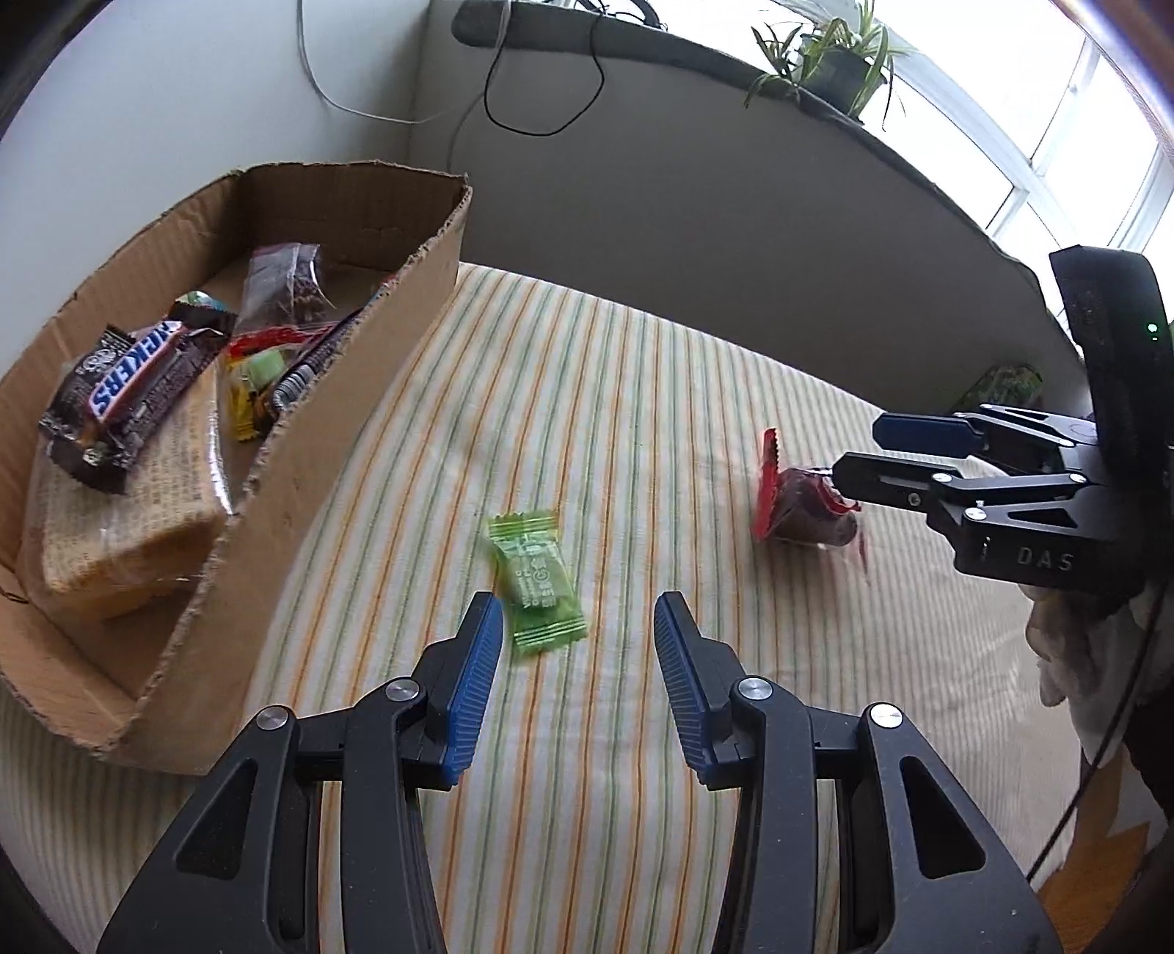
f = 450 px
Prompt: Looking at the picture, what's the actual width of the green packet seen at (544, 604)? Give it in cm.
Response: 2.1 centimeters

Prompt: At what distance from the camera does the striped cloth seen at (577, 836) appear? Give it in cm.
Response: 10.8 centimeters

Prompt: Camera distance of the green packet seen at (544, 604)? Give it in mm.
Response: 144 millimeters

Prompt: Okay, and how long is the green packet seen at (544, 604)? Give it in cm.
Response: 4.8 centimeters

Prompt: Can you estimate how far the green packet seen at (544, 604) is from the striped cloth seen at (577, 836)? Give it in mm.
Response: 78 millimeters

